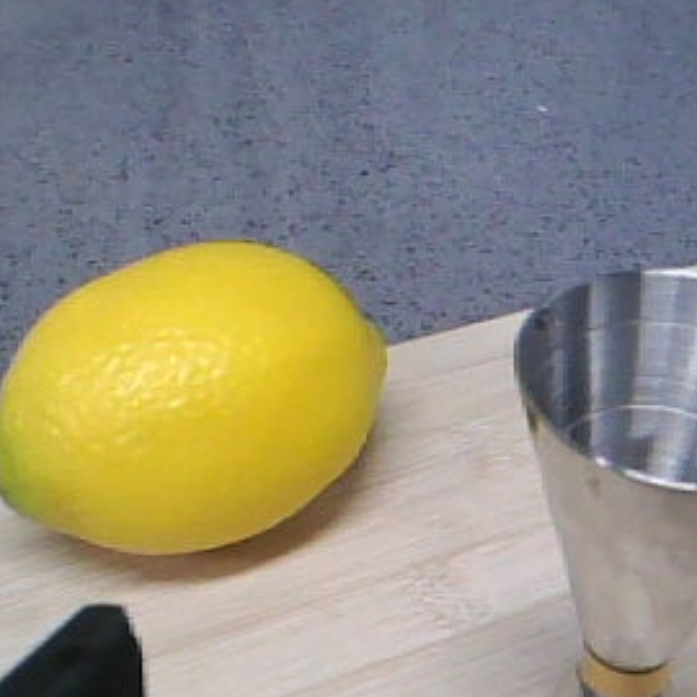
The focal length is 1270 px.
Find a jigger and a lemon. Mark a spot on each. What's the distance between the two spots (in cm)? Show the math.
Jigger: pixel (662, 571), depth ≈ 17.4 cm
Lemon: pixel (184, 396), depth ≈ 25.8 cm
Difference in the image plane ≈ 8.7 cm
Depth difference = 25.8 − 17.4 = 8.4 cm
Total distance = √(difference in the image plane² + depth difference²) = √(8.7² + 8.4²) = 12.1 cm
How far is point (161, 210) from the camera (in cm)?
44.0
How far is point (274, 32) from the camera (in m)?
0.553
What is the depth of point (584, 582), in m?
0.187
